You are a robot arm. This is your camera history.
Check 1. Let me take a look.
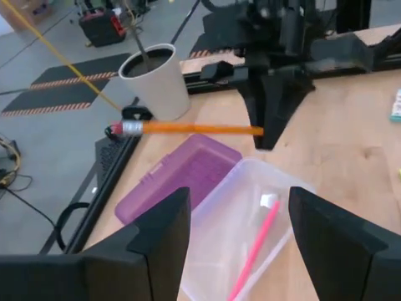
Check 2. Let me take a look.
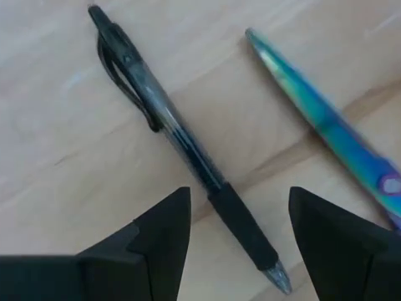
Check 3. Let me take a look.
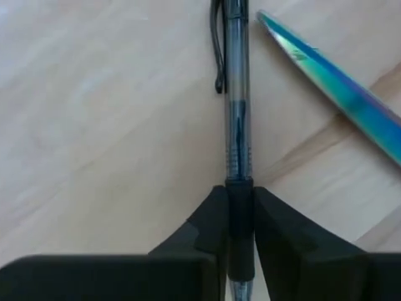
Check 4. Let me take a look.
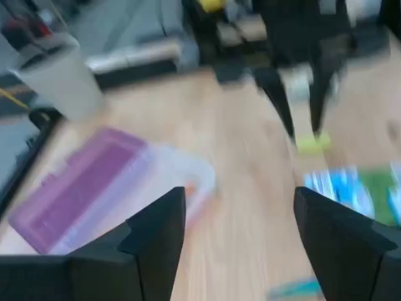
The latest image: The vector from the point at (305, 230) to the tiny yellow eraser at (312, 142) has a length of 334 millimeters.
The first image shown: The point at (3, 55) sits 5008 millimeters from the camera.
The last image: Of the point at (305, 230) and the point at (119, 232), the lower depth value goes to the point at (119, 232).
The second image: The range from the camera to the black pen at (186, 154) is 110 millimeters.
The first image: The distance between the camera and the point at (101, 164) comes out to 1094 millimeters.
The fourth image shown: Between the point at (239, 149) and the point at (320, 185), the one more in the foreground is the point at (320, 185).
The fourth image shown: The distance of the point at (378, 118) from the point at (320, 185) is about 173 millimeters.
